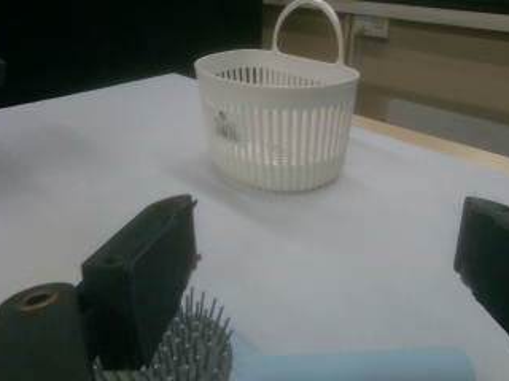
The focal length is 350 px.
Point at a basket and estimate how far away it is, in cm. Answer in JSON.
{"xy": [275, 96], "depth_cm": 26.6}
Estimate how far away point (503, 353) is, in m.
0.195
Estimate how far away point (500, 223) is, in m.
0.080
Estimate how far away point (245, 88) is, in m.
0.272
